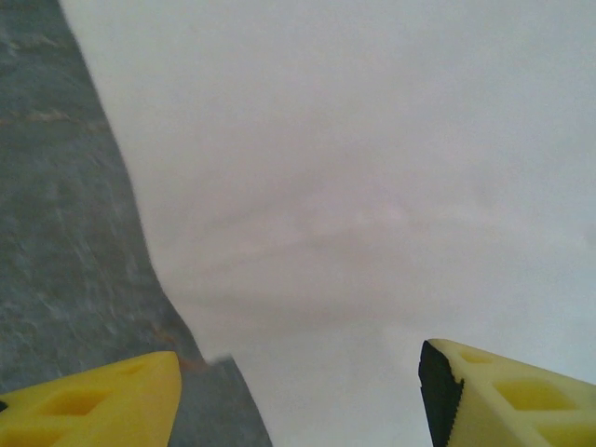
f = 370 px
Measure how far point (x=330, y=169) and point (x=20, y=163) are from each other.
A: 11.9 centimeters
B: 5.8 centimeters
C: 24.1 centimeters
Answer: A
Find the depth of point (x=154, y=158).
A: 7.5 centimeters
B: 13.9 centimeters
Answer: B
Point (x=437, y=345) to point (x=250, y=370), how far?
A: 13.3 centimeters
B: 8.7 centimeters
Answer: B
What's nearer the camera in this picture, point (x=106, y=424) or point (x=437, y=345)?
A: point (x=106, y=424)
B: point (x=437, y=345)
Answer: A
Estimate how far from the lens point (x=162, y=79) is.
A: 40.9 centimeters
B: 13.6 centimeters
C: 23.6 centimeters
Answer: B
